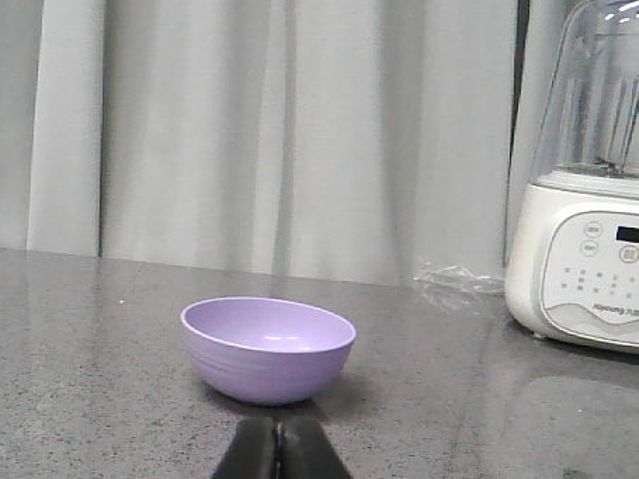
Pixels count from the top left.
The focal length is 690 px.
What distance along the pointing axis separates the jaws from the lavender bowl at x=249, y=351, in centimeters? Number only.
32.1
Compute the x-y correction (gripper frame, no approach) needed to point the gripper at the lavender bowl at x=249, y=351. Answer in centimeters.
1.8 to the left / 13.3 down
